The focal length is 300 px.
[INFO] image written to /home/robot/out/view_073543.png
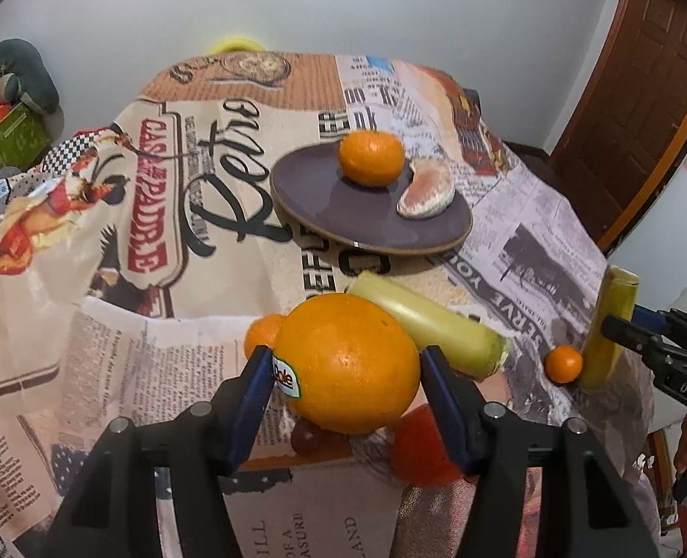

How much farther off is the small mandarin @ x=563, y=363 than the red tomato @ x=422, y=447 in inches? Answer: 2.5 inches, approximately.
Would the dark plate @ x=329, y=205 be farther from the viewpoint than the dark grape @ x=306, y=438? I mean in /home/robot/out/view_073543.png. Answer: yes
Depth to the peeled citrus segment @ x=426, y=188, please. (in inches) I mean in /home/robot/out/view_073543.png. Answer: The depth is 10.7 inches.
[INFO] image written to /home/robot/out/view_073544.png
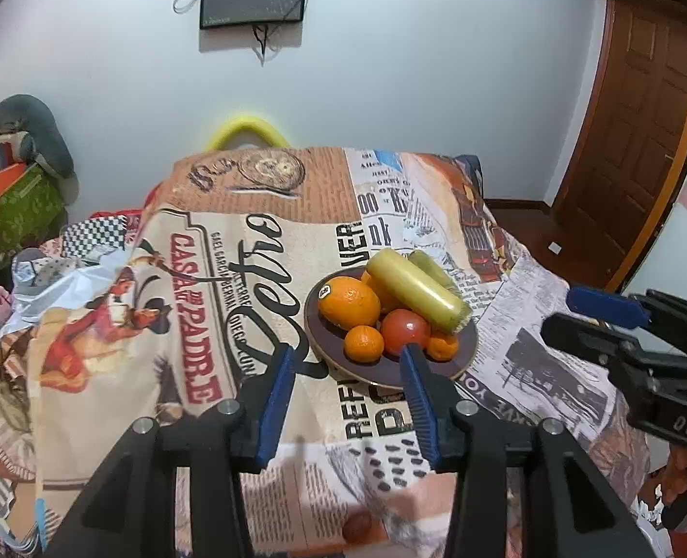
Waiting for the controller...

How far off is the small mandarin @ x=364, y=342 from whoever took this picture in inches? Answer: Around 10.4 inches.
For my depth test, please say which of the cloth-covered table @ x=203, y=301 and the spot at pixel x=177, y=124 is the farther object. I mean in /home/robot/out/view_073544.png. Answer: The spot at pixel x=177, y=124, by depth.
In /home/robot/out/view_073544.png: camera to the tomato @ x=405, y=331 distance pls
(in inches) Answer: Somewhere near 10.7 inches.
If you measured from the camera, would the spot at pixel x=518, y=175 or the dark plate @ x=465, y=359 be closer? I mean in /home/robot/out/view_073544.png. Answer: The dark plate @ x=465, y=359, it seems.
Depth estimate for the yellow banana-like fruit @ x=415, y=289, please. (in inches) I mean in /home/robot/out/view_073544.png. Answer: Looks like 10.8 inches.
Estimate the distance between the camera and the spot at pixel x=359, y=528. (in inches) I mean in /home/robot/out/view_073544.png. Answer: Its depth is about 6.3 inches.
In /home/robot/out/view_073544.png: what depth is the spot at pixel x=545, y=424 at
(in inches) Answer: About 2.4 inches.
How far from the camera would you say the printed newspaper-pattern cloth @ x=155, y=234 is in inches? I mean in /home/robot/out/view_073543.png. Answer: 8.6 inches.
